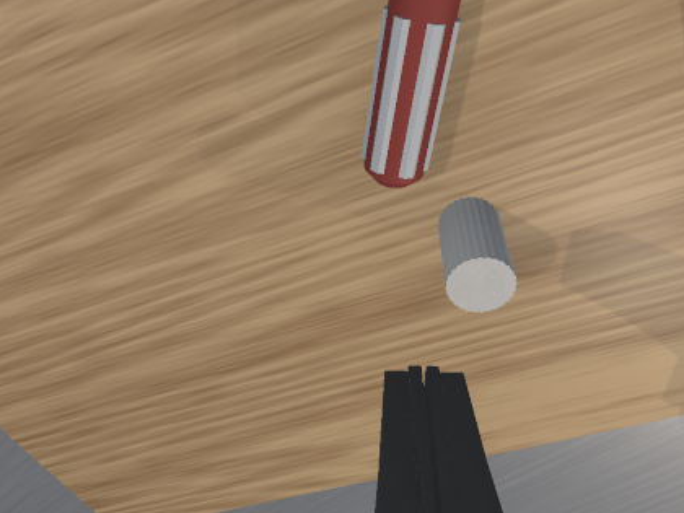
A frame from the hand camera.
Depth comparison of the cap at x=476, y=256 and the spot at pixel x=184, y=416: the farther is the spot at pixel x=184, y=416.
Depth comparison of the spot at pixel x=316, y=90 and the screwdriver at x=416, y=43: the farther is the spot at pixel x=316, y=90.
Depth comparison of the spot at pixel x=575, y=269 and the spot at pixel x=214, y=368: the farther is the spot at pixel x=214, y=368.
